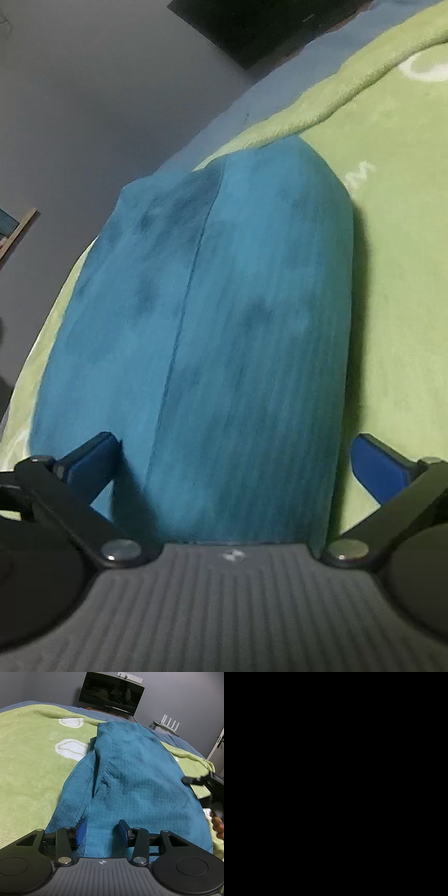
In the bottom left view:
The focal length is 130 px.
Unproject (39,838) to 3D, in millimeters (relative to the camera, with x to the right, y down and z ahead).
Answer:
(-51, 38, 74)

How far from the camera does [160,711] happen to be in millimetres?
1653

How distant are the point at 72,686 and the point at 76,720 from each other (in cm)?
165.0

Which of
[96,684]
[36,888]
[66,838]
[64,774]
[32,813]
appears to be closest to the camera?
[36,888]

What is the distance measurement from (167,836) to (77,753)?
0.316 meters

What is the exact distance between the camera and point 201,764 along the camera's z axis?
2.183ft

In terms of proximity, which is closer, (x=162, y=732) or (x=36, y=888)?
(x=36, y=888)

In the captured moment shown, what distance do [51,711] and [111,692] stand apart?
1.432 metres

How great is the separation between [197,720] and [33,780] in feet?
7.851

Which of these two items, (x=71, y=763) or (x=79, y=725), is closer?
(x=71, y=763)

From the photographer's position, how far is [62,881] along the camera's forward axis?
0.039m

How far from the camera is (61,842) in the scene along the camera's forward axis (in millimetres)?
72

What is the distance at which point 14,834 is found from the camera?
12.6cm

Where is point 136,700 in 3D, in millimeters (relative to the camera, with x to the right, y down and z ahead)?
(378, -1229, 1535)

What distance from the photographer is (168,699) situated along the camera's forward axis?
151.5 cm

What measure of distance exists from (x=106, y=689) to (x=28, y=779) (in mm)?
1866

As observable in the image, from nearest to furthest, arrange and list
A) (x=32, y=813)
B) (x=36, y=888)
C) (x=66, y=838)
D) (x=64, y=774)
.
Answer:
(x=36, y=888)
(x=66, y=838)
(x=32, y=813)
(x=64, y=774)

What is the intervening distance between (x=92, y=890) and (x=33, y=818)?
0.539ft

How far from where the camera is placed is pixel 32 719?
17.01 inches

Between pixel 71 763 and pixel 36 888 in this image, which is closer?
pixel 36 888

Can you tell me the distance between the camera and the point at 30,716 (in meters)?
0.428

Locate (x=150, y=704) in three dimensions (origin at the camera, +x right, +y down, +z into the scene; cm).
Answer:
(61.0, -122.7, 161.8)

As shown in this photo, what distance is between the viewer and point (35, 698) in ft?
5.225
